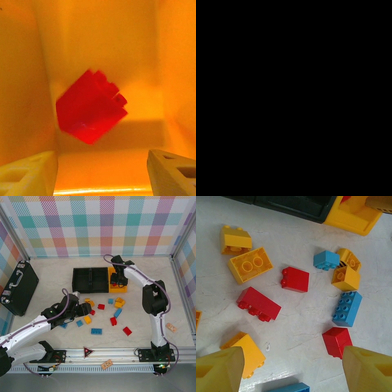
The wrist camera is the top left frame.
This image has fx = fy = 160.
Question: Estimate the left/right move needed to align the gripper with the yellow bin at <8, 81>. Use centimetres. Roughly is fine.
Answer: left 6 centimetres

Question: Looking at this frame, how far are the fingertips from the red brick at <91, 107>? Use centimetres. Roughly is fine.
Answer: approximately 4 centimetres

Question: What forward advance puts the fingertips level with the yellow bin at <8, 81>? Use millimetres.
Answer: approximately 22 millimetres

